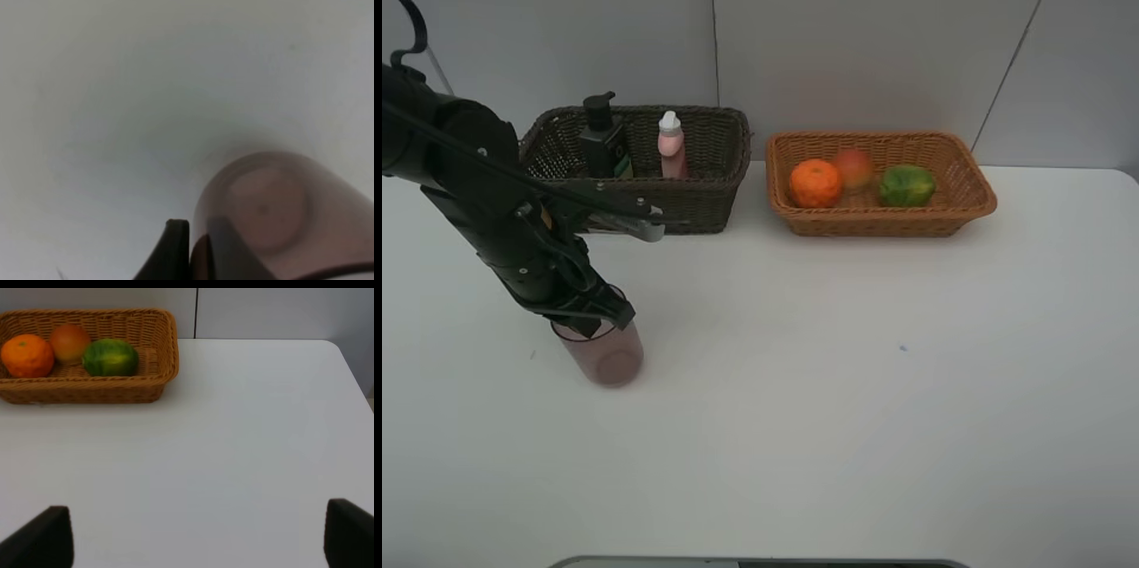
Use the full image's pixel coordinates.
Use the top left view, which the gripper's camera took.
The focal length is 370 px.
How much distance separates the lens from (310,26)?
5.83 inches

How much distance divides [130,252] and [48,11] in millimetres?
108

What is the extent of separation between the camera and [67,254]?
0.552ft

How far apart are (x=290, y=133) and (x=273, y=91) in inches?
0.76

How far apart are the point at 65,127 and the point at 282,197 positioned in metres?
0.098

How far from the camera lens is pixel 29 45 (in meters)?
0.150

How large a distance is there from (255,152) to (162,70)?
2.07 inches

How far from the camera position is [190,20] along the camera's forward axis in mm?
148

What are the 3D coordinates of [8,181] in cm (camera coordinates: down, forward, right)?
(1.8, 16.1, -7.7)

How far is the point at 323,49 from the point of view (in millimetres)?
150

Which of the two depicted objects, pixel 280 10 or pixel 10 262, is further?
pixel 10 262

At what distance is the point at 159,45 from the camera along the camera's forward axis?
0.490ft

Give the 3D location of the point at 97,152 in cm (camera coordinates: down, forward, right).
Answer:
(0.5, 15.9, -3.8)

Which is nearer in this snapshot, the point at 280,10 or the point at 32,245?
the point at 280,10

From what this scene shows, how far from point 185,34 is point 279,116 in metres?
0.051

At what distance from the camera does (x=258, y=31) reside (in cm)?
14.8

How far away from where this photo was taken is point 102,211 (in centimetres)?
16.4

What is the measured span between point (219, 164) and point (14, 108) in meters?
0.089

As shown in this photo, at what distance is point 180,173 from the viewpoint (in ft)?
0.526

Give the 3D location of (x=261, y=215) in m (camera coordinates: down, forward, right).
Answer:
(0.034, 0.165, 0.033)
